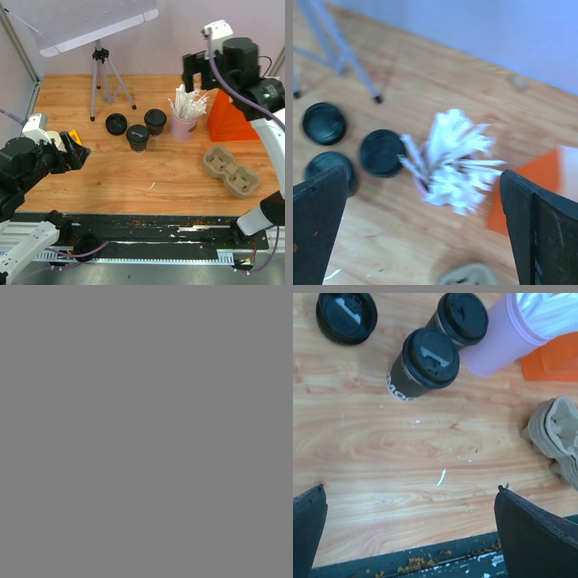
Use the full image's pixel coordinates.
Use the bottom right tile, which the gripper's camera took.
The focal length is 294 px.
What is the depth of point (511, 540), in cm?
12.3
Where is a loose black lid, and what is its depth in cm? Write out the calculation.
Location: (346, 317)
Edges: (317, 319), (376, 319)
Apparent size = 376 - 317 = 59 px
Real size ~ 9.2 cm
Depth = focal length * real size / apparent size = 294 * 9.2 / 59 = 45.8 cm
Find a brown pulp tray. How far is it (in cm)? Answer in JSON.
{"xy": [571, 443], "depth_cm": 57.9}
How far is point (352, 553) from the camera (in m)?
0.43
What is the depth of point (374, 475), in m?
0.47
